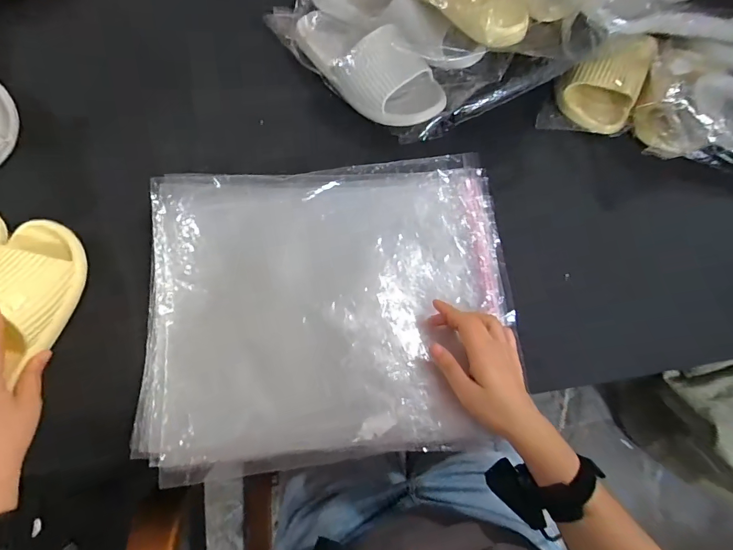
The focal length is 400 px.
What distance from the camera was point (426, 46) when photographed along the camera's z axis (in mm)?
531

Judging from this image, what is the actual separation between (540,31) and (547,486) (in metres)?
0.501

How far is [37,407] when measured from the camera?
1.279 ft

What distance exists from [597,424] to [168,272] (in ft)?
3.992

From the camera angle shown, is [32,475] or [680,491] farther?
[680,491]

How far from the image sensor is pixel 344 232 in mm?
462

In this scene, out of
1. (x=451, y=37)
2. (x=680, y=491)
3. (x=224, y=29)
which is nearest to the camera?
(x=451, y=37)

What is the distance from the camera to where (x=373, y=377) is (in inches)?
16.75

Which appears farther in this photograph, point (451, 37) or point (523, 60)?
point (451, 37)

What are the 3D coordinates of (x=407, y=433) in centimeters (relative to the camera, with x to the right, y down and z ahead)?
(4.2, 16.4, 40.9)

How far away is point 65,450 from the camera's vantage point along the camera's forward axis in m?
0.734

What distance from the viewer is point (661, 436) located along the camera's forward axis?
100.2 cm

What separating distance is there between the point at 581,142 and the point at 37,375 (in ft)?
2.293

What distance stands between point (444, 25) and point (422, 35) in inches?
1.20

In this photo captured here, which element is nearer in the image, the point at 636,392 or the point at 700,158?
the point at 700,158

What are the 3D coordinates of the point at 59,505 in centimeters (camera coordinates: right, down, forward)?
(-54.8, 41.2, 70.7)

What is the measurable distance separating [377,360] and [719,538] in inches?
54.96

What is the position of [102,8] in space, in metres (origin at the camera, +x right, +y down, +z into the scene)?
(-0.414, -0.419, 0.622)

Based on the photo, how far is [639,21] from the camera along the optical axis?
0.465 m

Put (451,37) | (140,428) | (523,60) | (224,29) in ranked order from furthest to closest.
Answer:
1. (224,29)
2. (451,37)
3. (523,60)
4. (140,428)

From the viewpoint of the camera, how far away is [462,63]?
0.531 m

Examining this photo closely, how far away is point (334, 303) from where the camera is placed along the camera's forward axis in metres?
0.444

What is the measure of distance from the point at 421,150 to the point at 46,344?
0.518 m
